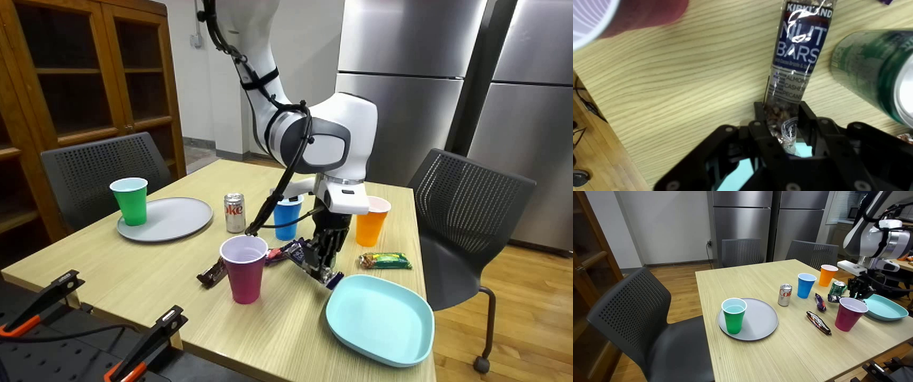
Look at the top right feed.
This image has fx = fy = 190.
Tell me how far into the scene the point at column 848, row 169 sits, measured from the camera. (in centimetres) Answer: The depth is 7.8 cm.
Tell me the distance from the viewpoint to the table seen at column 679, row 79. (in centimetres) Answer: That's 22.0 cm.
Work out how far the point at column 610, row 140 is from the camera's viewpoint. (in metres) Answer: It's about 1.211 m away.
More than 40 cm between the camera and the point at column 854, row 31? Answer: nope
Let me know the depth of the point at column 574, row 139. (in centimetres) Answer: The camera is 121.7 cm from the point at column 574, row 139.
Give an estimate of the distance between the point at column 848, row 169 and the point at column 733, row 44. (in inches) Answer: About 6.3 in, straight-line.
